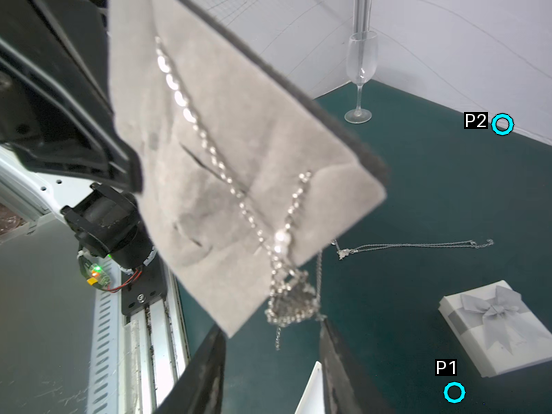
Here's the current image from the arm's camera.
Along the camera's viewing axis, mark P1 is 25.9 cm out.
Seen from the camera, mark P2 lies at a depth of 52.0 cm.
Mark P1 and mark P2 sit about 53.4 cm from each other.
